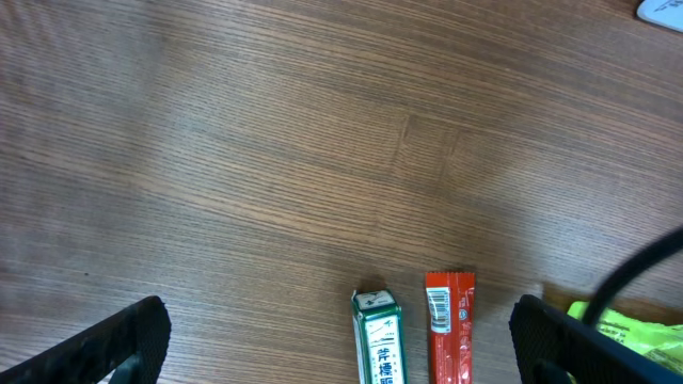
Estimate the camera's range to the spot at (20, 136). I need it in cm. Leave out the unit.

21.4

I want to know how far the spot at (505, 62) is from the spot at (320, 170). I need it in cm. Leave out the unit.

15.0

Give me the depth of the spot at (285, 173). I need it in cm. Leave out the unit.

23.3

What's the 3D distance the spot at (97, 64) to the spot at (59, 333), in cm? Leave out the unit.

17.9

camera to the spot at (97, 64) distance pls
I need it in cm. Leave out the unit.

21.4

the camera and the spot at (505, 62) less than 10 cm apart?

No

